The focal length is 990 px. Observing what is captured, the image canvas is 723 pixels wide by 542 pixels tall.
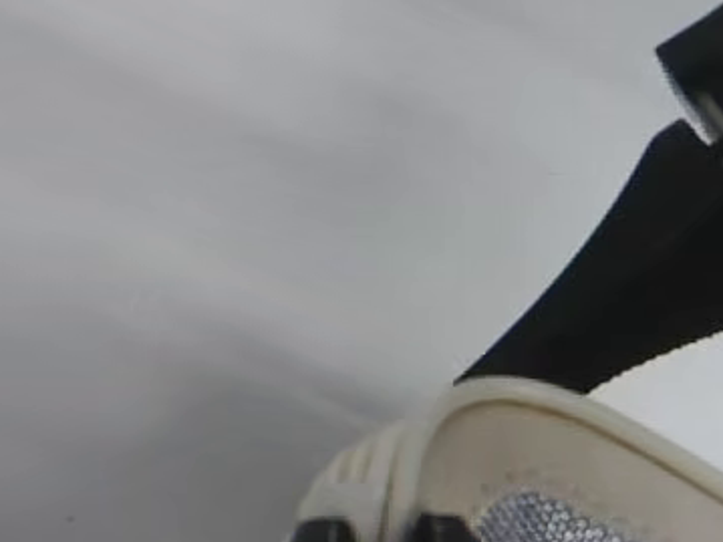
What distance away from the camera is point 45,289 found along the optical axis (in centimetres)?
27.0

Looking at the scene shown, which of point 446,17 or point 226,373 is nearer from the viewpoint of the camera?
point 226,373

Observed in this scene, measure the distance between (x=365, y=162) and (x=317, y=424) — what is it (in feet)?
0.290

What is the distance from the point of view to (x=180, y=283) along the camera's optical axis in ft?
0.922

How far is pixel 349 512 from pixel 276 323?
171mm

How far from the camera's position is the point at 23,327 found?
0.264 meters

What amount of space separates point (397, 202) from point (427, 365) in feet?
0.179

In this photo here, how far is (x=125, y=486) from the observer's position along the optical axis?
0.252m

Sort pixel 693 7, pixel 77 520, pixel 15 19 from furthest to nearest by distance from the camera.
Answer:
pixel 693 7 → pixel 15 19 → pixel 77 520

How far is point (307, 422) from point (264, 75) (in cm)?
11.5

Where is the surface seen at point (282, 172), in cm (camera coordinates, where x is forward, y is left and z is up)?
(30.5, 2.4, 3.0)

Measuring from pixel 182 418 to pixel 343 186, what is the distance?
90 mm

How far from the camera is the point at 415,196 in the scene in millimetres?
315

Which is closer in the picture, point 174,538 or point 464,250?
point 174,538

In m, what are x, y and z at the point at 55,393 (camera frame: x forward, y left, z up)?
(0.258, 0.080, -0.032)

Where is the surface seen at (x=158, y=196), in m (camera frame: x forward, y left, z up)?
(0.291, 0.059, 0.022)

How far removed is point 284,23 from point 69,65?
71mm

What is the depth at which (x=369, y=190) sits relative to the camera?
311mm

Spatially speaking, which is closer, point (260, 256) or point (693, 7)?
point (260, 256)

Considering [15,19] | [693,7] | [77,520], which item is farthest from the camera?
[693,7]

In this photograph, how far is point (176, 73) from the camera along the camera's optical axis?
0.310 m

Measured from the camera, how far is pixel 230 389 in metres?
0.271

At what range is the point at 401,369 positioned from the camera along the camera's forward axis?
0.942 ft
